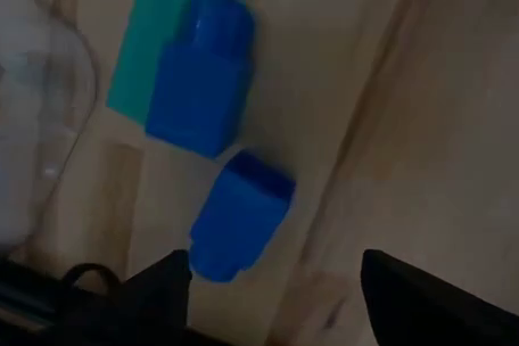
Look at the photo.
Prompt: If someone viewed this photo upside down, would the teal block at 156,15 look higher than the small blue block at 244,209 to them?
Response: No

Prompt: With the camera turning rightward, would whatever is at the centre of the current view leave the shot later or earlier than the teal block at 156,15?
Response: Later

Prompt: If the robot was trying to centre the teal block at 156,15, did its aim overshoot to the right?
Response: Yes

